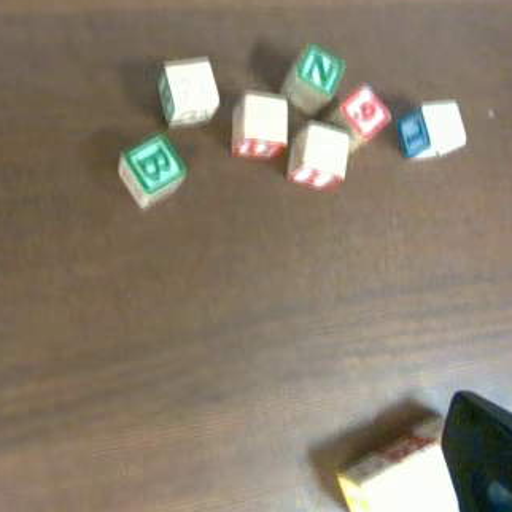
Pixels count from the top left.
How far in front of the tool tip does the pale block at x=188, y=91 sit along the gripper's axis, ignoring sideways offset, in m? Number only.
0.268

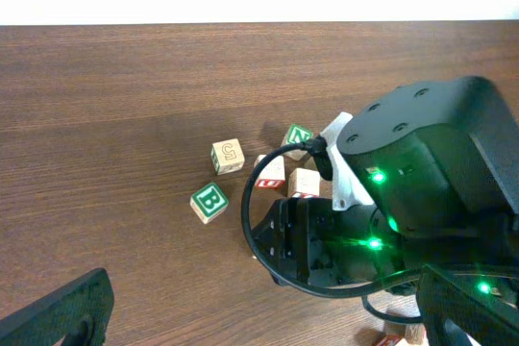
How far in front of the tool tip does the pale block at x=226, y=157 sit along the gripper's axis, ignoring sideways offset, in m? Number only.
0.258

